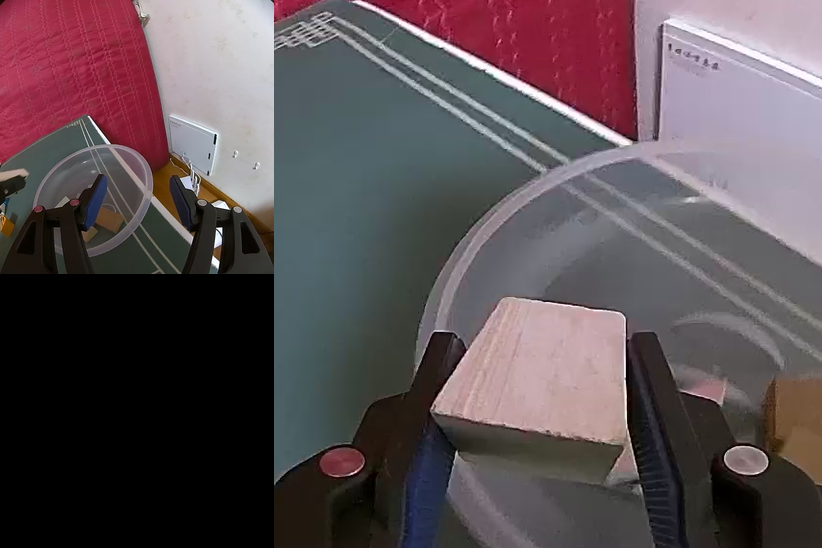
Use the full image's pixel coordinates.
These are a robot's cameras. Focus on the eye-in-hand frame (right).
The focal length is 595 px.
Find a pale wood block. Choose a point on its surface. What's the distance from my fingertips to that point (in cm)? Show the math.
Where the fingertips would meet: at (549, 349), depth ≈ 13.1 cm
Pale wood block: at (538, 398), depth ≈ 9.0 cm
Ahead = object depth − fingertip depth = 9.0 − 13.1 = -4.1 cm
Right of the fingertips ≈ -0.2 cm
Down from the fingertips ≈ -0.3 cm
Straight-line distance = √(ahead² + right² + down²) = √((-4.1)² + (-0.2)² + (-0.3)²) = 4.1 cm
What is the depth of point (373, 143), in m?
0.367
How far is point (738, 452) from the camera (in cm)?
7.5
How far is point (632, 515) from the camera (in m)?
0.185
